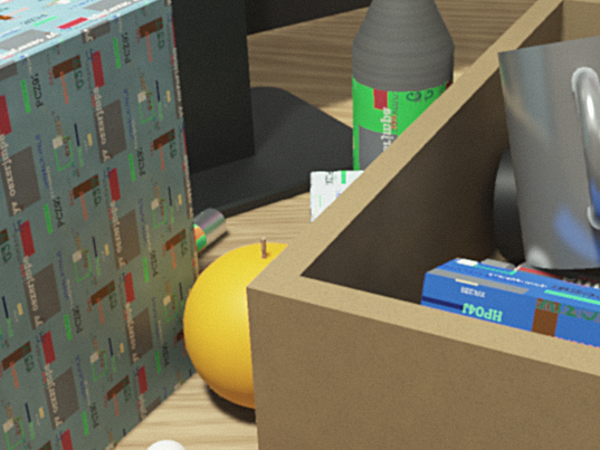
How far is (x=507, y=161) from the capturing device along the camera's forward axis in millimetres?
564

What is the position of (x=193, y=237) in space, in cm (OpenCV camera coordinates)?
(-5.0, 0.6, 49.0)

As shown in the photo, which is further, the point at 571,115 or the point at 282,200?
the point at 282,200

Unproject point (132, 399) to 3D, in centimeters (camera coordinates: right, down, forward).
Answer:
(-7.7, 8.0, 47.7)

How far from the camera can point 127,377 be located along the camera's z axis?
470 mm

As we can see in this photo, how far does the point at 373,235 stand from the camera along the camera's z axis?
16.82 inches

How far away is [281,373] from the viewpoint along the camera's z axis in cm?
37.5

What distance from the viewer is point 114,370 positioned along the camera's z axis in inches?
18.11

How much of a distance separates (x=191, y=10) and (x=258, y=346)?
0.331m

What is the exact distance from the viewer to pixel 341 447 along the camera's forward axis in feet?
1.241

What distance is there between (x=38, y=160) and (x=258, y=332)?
106mm

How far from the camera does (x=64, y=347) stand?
1.400ft

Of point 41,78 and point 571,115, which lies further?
point 571,115

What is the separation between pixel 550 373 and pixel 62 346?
0.671 feet

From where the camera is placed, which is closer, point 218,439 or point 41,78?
point 41,78

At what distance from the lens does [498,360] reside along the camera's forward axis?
32.7cm

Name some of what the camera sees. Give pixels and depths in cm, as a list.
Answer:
- mug [560,149]: 43.5 cm
